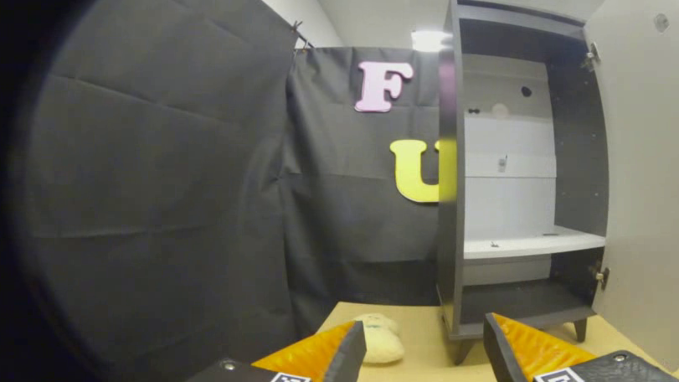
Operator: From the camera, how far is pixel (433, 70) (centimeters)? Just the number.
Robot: 132.4
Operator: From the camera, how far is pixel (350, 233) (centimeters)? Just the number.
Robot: 116.9
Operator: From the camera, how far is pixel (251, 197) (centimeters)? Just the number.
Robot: 108.9
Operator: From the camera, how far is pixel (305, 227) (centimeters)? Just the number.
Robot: 121.3
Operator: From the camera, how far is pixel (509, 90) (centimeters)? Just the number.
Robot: 70.9
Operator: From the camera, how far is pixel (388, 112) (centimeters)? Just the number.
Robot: 131.9
